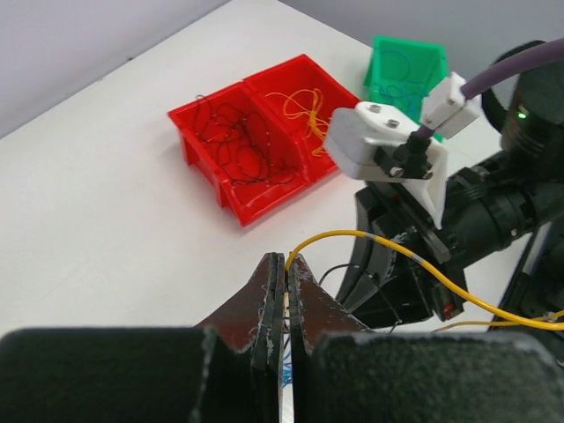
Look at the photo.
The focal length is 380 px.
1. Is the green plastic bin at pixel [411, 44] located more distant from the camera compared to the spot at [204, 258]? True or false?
True
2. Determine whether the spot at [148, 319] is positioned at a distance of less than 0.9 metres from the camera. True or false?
True
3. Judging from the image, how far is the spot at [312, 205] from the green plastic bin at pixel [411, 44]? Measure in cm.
Around 33.1 centimetres
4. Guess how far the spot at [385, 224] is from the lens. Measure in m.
Around 0.223 metres
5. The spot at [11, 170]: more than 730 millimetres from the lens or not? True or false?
False
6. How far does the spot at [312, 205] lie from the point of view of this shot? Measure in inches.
Around 21.3 inches
